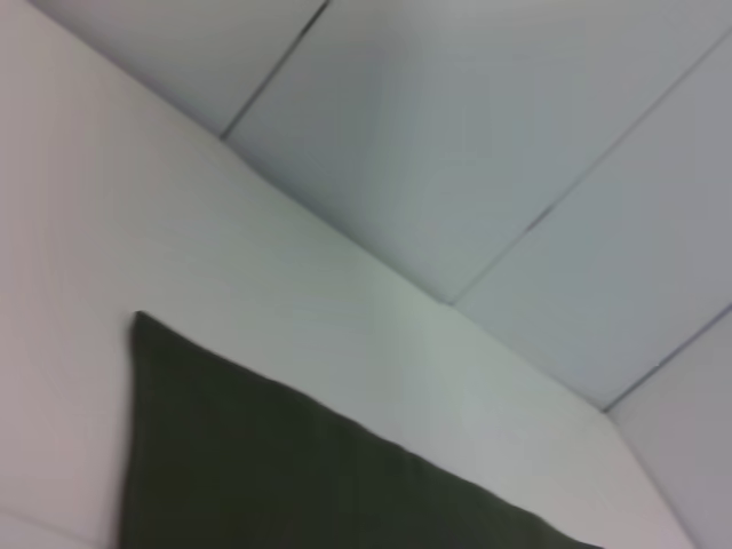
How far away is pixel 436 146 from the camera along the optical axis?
30.38 inches

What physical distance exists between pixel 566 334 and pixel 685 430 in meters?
0.221

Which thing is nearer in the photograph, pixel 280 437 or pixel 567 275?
pixel 280 437

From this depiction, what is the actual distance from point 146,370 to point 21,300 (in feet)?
0.246

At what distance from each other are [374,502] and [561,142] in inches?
19.74

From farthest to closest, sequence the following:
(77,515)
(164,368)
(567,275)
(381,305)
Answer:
(567,275) → (381,305) → (164,368) → (77,515)

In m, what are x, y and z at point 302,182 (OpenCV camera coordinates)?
(-0.062, -0.106, 0.771)

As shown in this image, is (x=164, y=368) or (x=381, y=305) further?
(x=381, y=305)

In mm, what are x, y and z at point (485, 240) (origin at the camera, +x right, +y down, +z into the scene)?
(154, -45, 844)

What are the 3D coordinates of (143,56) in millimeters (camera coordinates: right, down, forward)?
(-209, -216, 685)

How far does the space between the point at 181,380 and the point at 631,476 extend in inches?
28.05

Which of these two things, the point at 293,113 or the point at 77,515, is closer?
the point at 77,515

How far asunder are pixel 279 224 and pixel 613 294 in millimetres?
480

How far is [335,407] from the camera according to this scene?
507 millimetres

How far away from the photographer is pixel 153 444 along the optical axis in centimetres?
35.8

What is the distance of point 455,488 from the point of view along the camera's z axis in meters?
0.543

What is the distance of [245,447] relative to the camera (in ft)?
1.326

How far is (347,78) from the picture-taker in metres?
0.719

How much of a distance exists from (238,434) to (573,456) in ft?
1.705

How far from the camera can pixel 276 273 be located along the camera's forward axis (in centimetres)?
60.3

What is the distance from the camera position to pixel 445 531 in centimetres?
48.9

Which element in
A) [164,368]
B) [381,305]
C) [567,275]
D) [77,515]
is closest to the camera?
[77,515]

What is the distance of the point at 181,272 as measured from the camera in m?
0.496
